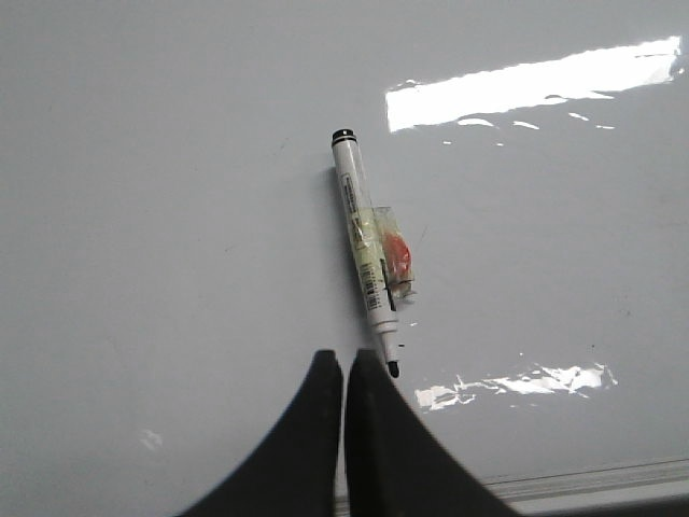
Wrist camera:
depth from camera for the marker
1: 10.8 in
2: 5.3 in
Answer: 1: 10.8 in
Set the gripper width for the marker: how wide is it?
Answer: 0.6 in
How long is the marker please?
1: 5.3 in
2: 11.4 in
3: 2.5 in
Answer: 1: 5.3 in
